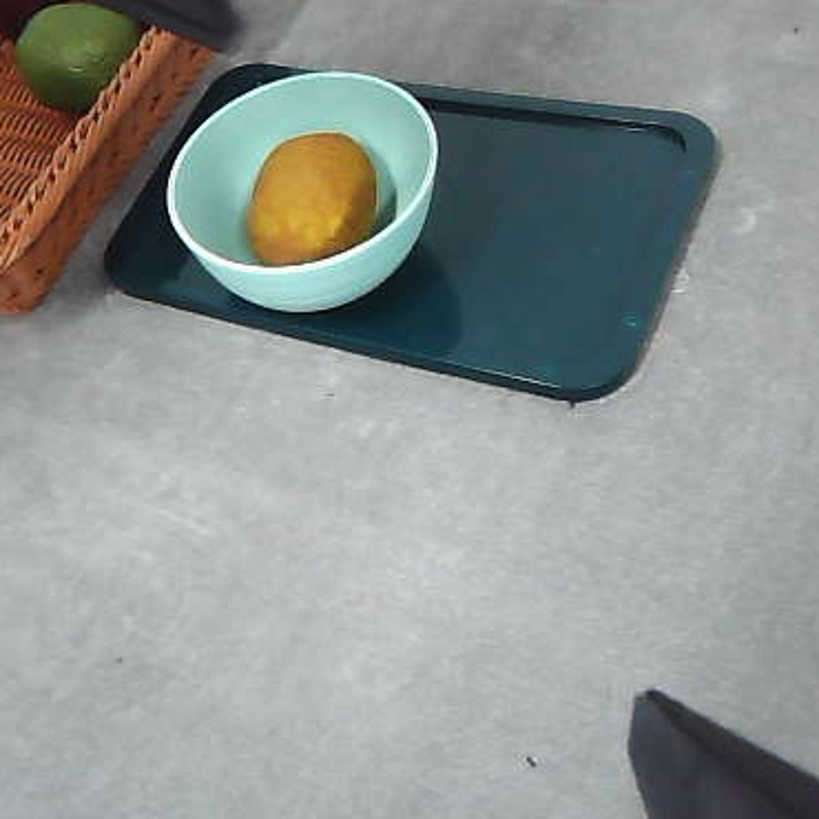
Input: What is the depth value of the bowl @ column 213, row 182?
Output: 18.6 in.
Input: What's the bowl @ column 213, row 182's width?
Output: 4.7 in.
